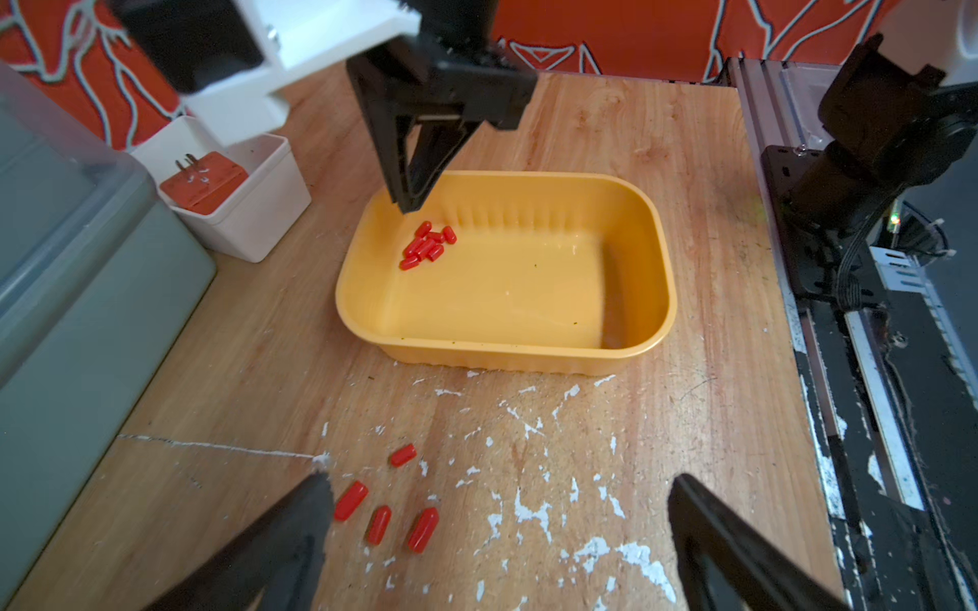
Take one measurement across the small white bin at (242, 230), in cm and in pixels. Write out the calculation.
True span ≈ 16.8 cm
Edges: (179, 117), (283, 235)
Span in the image = √((283 − 179)² + (235 − 117)²) = 157 px
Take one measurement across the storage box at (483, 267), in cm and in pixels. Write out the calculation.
True span ≈ 24.3 cm
Edges: (345, 259), (673, 279)
Span in the image = √((673 − 345)² + (279 − 259)²) = 329 px
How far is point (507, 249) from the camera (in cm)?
34.6
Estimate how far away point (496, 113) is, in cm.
17.0
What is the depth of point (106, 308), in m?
0.24
